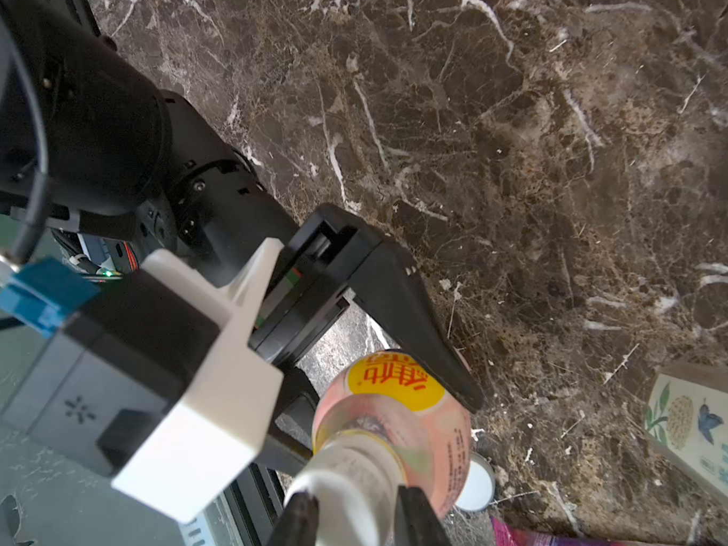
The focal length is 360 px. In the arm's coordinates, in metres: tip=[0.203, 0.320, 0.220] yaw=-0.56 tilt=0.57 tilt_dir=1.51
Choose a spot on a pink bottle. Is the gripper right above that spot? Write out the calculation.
Pink bottle: at (389, 426)
Spot straight below the gripper: (361, 506)
Offset right in the picture ≈ 0.000 m
Offset up in the picture ≈ 0.009 m
Picture right, in the arm's axes = (cos(yaw), sin(yaw)) = (cos(-0.56), sin(-0.56)) = (0.847, -0.531)
Picture up, in the arm's axes = (-sin(yaw), cos(yaw)) = (0.531, 0.847)
Move = offset right · picture right + offset up · picture up = 0.000 · (0.847, -0.531) + 0.009 · (0.531, 0.847) = (0.005, 0.008) m
New position = tip + move = (0.203, 0.320) + (0.005, 0.008) = (0.208, 0.328) m
Distance to move = √(0.005² + 0.008²) = 0.009 m
Lined up (within 0.02 m)? 0.009 < 0.02, so yes
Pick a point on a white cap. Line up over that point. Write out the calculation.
White cap: at (478, 490)
Spot straight below the gripper: (361, 506)
Offset right in the picture ≈ 0.034 m
Offset up in the picture ≈ -0.078 m (measured in the arm's xy plane; from this camera angle, the point appears above the landing spot)
Picture right, in the arm's axes = (cos(yaw), sin(yaw)) = (cos(-0.56), sin(-0.56)) = (0.847, -0.531)
Picture up, in the arm's axes = (-sin(yaw), cos(yaw)) = (0.531, 0.847)
Move = offset right · picture right + offset up · picture up = 0.034 · (0.847, -0.531) + (-0.078) · (0.531, 0.847) = (-0.013, -0.084) m
New position = tip + move = (0.203, 0.320) + (-0.013, -0.084) = (0.190, 0.236) m
Distance to move = √((-0.013)² + (-0.084)²) = 0.085 m
Lined up before the move (within 0.02 m)? 0.085 ≥ 0.02, so no
